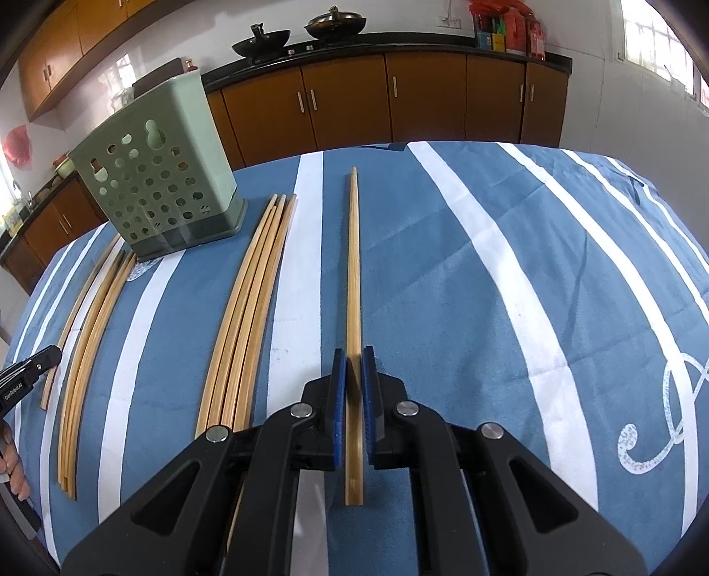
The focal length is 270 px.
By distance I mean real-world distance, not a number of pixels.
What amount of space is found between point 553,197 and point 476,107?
129.9cm

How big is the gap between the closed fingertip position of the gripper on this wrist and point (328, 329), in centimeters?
2.6

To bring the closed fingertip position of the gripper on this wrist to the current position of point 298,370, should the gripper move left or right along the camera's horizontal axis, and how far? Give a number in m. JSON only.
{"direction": "left", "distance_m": 0.029}

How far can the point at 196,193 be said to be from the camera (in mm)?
182

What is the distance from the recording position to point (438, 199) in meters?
0.214

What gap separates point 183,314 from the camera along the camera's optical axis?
16.3 cm

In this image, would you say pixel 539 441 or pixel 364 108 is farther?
pixel 364 108

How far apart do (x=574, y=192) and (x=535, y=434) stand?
266mm

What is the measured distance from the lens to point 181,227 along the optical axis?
0.200 metres

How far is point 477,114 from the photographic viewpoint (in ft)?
3.676

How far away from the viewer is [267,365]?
13.4 centimetres

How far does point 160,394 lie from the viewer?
12.6 cm

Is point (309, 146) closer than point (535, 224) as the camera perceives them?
No

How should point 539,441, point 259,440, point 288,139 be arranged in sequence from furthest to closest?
point 288,139 > point 539,441 > point 259,440

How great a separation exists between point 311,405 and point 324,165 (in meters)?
0.260

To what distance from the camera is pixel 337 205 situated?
22.1 cm

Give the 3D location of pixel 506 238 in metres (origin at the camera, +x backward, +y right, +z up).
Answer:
(-0.174, 0.110, 0.036)

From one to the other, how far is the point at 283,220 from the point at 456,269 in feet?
0.441

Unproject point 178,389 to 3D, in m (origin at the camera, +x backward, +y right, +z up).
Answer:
(-0.128, -0.103, -0.059)

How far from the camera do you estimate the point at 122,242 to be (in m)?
0.252

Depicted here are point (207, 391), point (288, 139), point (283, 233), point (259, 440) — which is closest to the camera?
point (259, 440)

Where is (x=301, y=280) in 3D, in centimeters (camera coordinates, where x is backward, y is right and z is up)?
(-17.1, -3.4, 0.4)

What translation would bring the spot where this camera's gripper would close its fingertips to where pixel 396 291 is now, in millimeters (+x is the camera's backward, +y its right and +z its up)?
(-27, 23, 34)

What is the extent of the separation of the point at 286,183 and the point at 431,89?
121.9cm

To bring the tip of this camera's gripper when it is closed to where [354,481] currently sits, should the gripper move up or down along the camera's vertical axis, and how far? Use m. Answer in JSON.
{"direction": "down", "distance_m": 0.043}

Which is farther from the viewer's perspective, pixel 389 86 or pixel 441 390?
pixel 389 86

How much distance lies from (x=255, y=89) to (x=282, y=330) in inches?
49.78
